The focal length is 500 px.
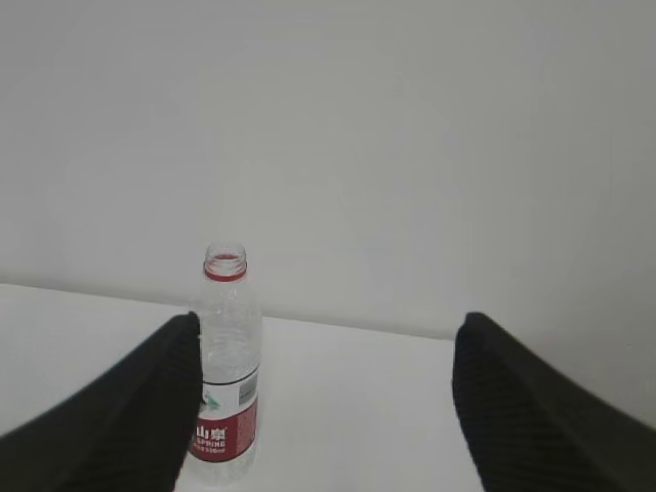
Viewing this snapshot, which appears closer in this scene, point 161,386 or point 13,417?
point 161,386

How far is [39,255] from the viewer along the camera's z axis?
65.5 centimetres

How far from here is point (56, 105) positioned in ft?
1.799

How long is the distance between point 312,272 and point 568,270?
0.311m

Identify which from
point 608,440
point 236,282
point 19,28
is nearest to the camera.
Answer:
point 608,440

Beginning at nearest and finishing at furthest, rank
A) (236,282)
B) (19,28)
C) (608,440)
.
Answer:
(608,440), (236,282), (19,28)

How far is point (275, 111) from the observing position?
0.537m

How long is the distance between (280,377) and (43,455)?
518 millimetres

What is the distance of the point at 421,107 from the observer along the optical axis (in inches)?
20.66

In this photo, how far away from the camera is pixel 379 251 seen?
2.025 feet

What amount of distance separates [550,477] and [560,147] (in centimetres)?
52.1

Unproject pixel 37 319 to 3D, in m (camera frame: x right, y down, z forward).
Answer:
(-0.346, 0.108, 0.599)

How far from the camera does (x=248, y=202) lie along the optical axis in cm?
59.5

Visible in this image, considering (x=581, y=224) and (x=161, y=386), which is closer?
(x=161, y=386)

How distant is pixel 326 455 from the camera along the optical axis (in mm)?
484

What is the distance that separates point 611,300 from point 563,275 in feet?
0.241

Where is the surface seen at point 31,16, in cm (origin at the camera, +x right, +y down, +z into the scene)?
(-29.5, -20.8, 49.9)

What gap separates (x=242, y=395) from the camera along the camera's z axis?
400mm

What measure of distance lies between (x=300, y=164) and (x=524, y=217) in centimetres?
26.4

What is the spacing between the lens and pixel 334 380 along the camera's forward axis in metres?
0.571

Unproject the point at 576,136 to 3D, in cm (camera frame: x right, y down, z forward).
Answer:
(25.7, -9.5, 52.9)

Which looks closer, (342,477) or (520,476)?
(520,476)

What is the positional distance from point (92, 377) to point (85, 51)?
1.106ft
